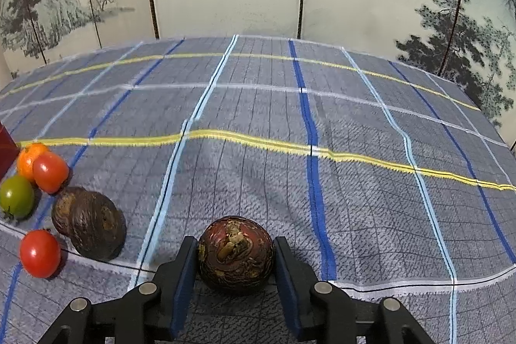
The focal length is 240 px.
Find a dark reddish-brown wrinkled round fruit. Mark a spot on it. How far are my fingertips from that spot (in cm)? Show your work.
Where the fingertips would meet: at (235, 247), depth ≈ 12.9 cm
Dark reddish-brown wrinkled round fruit: at (234, 250), depth ≈ 10.2 cm
Forward = object depth - fingertip depth = 10.2 - 12.9 = -2.7 cm
Right of the fingertips ≈ -0.1 cm
Down from the fingertips ≈ -0.6 cm
Distance = √(forward² + right² + down²) = √((-2.7)² + (-0.1)² + (-0.6)²) = 2.8 cm
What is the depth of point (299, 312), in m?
0.067
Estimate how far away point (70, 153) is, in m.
0.191
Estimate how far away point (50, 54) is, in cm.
94.4
